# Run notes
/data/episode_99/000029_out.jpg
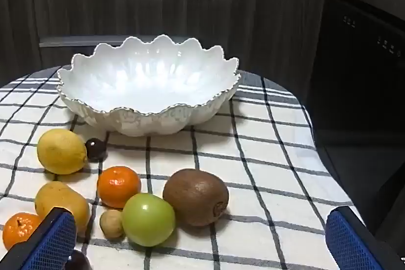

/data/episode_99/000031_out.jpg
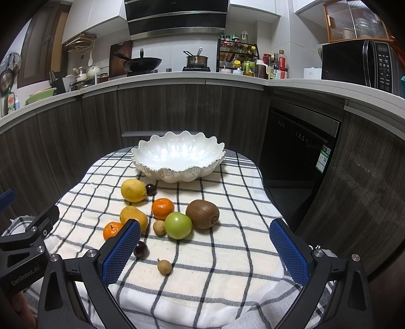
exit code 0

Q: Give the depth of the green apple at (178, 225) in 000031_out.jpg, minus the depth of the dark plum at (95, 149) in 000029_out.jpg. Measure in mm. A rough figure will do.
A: -117
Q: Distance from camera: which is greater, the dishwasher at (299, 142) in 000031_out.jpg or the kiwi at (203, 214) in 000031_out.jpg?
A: dishwasher
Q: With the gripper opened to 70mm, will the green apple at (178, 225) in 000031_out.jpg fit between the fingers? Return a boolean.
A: true
